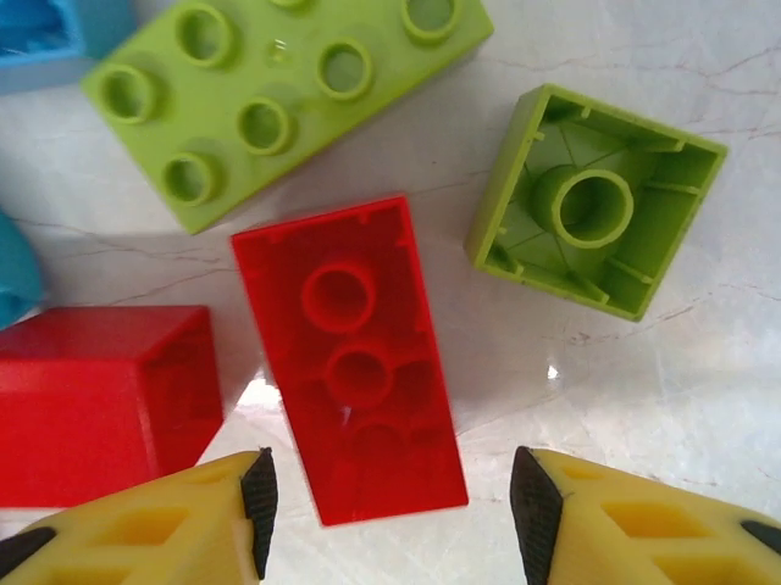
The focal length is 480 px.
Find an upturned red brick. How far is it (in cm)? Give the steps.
Location: (355, 358)
Edges: (276, 383), (437, 349)
Span in the image = sqrt((437 - 276)^2 + (383 - 349)^2) = 165 px
True span ≈ 3.2 cm
Distance = focal length * true span / span in the image = 480 * 3.2 / 165 = 9.3 cm
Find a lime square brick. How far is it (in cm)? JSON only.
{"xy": [597, 219], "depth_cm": 8.9}
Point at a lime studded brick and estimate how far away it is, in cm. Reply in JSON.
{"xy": [287, 99], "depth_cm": 7.9}
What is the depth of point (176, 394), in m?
0.096
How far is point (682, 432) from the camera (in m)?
0.115
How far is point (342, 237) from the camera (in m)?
0.086
